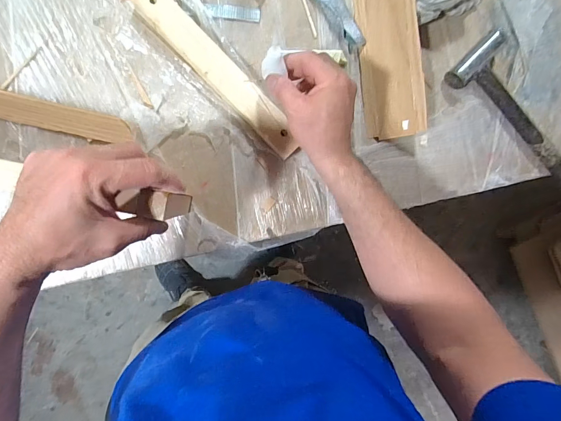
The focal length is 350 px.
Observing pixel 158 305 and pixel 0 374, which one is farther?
pixel 158 305

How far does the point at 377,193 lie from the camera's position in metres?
0.379

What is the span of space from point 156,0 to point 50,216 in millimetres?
347

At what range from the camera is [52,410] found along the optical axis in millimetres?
1220

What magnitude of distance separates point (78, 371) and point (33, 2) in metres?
1.258

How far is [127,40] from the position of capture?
45.3 centimetres

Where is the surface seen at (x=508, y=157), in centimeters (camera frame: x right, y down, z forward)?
(33.6, -7.9, 54.2)

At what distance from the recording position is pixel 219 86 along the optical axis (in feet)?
1.483

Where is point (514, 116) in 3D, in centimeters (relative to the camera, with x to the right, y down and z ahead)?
(34.2, -13.8, 53.7)

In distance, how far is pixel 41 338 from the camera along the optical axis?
1230mm

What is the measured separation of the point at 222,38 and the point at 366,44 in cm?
20.2

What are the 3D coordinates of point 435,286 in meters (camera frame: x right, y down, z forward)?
(0.147, 0.073, 0.348)

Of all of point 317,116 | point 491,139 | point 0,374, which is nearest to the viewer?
point 0,374

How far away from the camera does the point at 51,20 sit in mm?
438

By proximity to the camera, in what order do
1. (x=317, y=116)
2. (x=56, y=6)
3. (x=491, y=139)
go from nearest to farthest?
(x=317, y=116), (x=56, y=6), (x=491, y=139)

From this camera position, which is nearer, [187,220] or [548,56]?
[187,220]

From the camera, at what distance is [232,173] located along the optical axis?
1.580 ft

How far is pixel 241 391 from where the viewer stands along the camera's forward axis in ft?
0.806

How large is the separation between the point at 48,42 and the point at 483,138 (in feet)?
2.064

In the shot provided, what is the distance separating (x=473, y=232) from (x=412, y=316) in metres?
1.231

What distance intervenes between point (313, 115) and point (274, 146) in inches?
4.06

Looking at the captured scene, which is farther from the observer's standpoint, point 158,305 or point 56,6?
point 158,305

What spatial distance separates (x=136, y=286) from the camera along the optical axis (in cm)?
124.2
